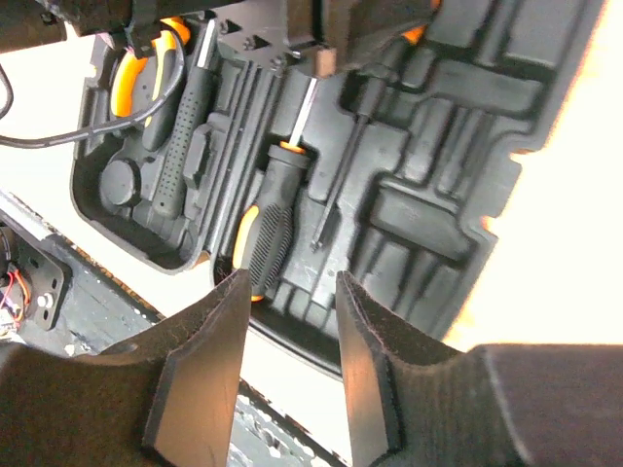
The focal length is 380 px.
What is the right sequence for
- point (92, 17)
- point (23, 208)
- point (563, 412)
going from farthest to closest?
point (23, 208) > point (92, 17) > point (563, 412)

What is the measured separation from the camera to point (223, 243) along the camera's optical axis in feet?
0.791

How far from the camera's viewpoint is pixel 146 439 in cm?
6.1

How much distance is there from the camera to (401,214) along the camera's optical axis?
0.660 ft

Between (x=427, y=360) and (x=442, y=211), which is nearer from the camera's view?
(x=427, y=360)

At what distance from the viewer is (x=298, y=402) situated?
0.851 ft

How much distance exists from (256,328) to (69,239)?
0.229 m

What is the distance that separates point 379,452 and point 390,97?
0.576 feet

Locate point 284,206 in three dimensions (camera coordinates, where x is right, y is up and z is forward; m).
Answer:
(-0.014, 0.014, 0.223)

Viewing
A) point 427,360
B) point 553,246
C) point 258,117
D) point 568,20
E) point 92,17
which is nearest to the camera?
point 427,360

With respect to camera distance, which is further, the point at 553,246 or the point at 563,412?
the point at 553,246

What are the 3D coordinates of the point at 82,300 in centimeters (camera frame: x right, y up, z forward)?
(-20.8, -6.4, 34.5)

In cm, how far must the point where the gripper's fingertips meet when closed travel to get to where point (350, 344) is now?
5.1

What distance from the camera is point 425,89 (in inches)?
7.68

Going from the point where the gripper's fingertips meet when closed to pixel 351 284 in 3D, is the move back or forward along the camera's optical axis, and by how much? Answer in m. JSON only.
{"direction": "back", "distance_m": 0.021}

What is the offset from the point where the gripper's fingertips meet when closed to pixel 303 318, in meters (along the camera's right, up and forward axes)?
(0.003, -0.035, 0.086)

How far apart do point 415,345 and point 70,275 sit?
36.4 cm

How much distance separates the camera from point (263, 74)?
0.730ft

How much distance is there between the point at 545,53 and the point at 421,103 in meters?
0.057

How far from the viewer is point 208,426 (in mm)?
89

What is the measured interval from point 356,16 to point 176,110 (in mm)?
158

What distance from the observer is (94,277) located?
33.8cm

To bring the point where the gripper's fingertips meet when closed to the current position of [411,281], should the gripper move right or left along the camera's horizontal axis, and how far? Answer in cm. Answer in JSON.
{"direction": "right", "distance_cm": 6.1}

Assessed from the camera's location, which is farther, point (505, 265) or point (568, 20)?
point (505, 265)

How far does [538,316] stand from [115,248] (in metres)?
0.314

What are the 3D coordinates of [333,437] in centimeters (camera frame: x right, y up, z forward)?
(1.6, -13.7, 25.0)

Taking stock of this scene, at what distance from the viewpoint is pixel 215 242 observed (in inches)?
9.57
